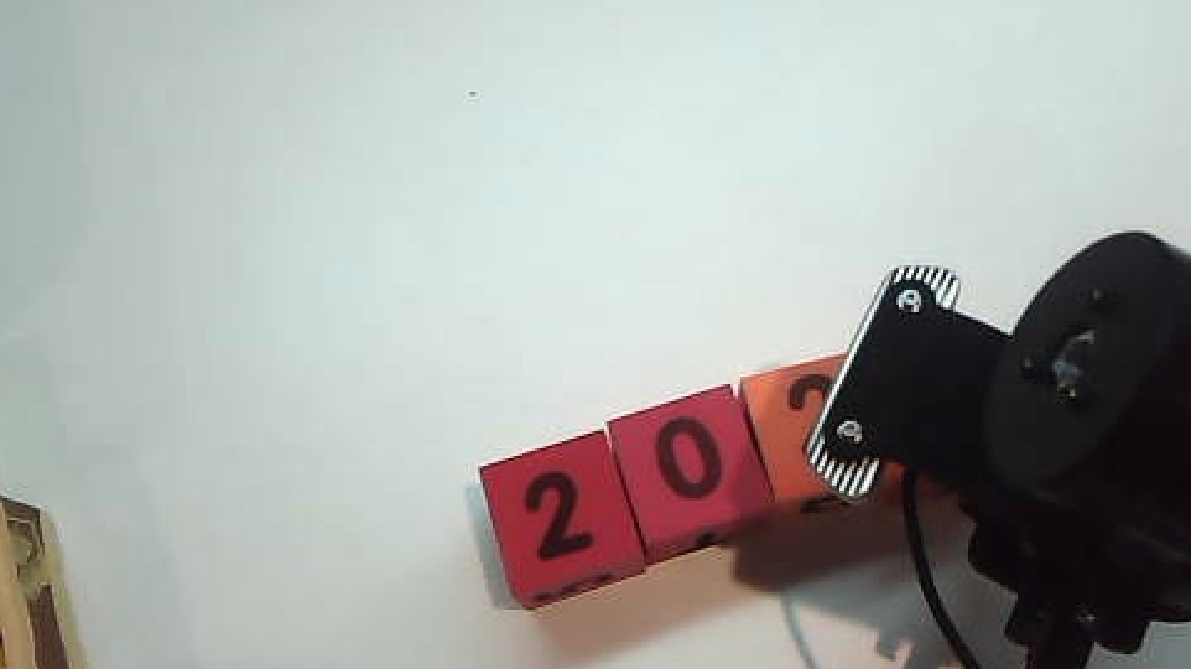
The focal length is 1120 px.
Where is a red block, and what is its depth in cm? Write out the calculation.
Location: (560, 509)
Opposite edges: (540, 449), (583, 591)
Apparent span = √((583 - 540)² + (591 - 449)²) = 148 px
True span ≈ 5.6 cm
Depth = focal length × true span / apparent span = 1120 × 5.6 / 148 = 42.4 cm
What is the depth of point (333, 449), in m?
0.484
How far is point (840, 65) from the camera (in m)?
0.538
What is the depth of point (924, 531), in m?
0.458
